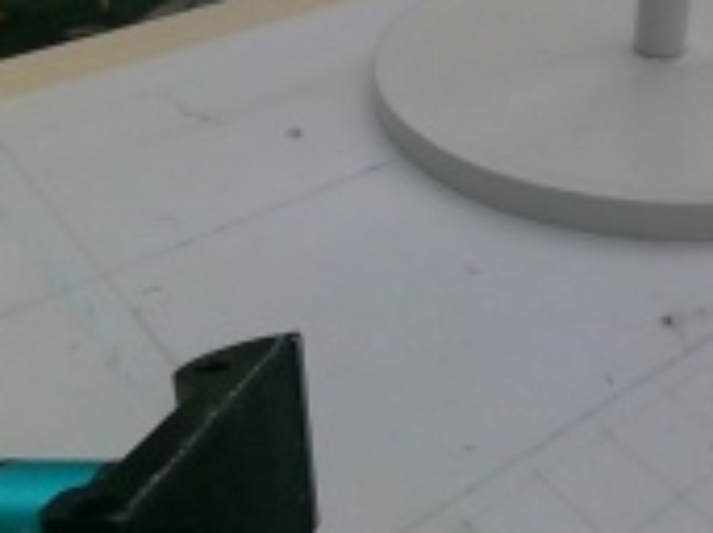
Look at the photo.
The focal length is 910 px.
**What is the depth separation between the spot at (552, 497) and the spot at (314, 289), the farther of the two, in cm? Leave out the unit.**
7.0

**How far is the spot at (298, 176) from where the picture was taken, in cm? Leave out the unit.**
30.8

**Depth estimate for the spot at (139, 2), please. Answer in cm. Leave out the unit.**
114.6

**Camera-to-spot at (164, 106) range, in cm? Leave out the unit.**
36.0

